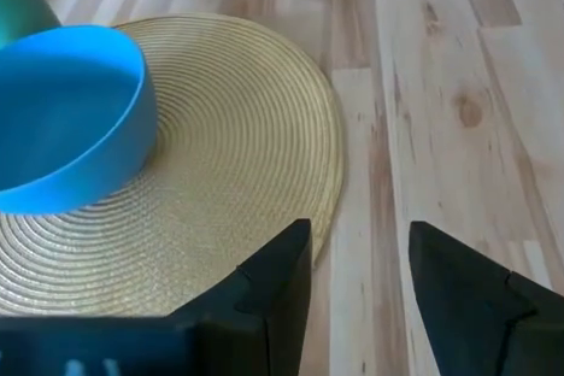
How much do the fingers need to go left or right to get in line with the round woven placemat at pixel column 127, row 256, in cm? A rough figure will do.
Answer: Something like 15 centimetres to the left.
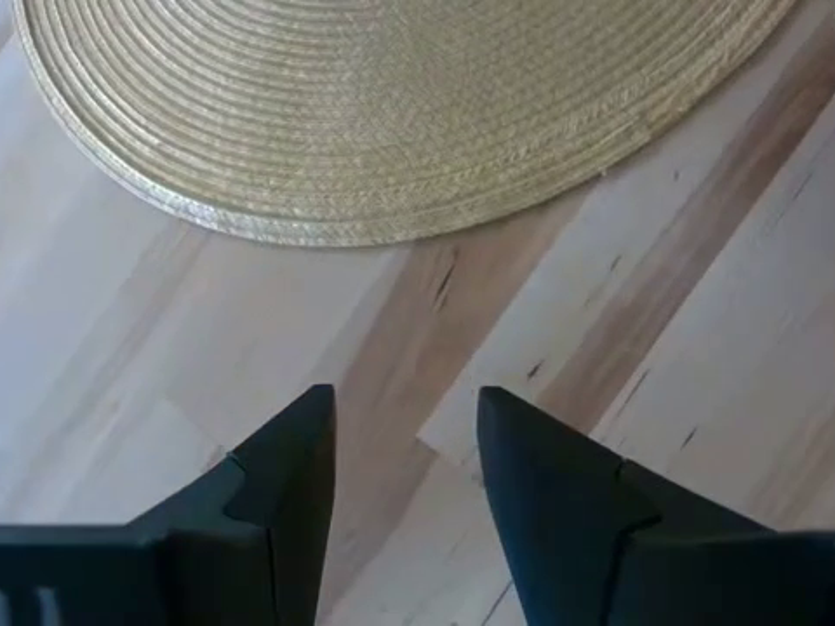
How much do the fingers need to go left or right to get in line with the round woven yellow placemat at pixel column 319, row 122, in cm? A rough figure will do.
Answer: Something like 3 centimetres to the left.
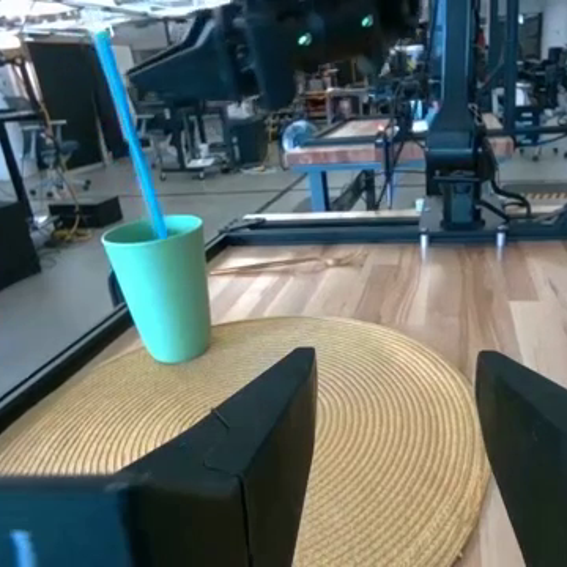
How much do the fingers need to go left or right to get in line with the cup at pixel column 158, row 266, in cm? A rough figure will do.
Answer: Something like 18 centimetres to the left.
